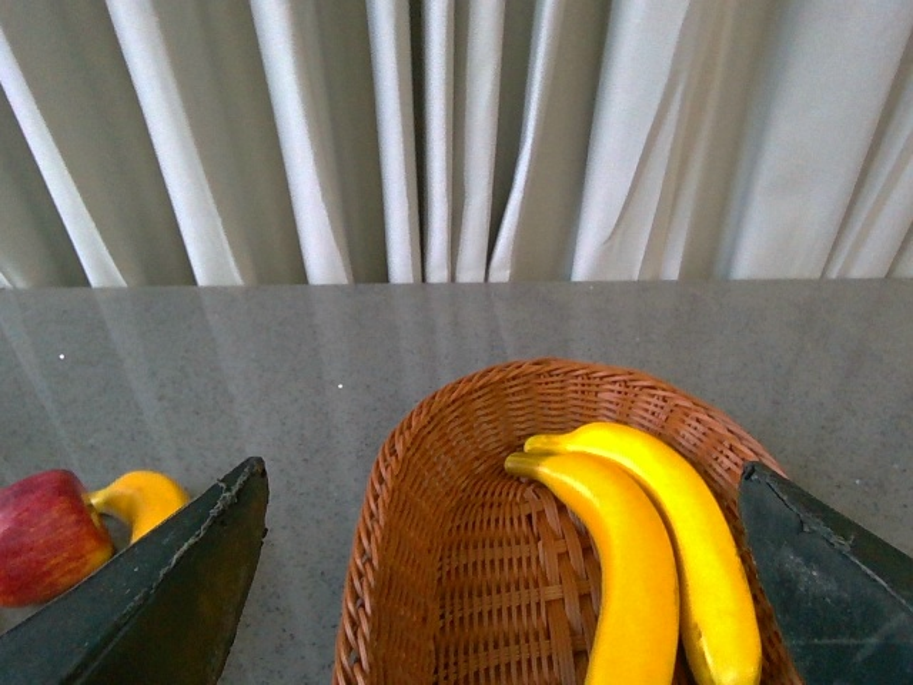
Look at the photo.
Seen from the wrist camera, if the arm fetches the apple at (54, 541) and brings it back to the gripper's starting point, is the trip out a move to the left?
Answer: yes
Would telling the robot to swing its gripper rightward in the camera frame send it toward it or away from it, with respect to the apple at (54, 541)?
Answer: away from it
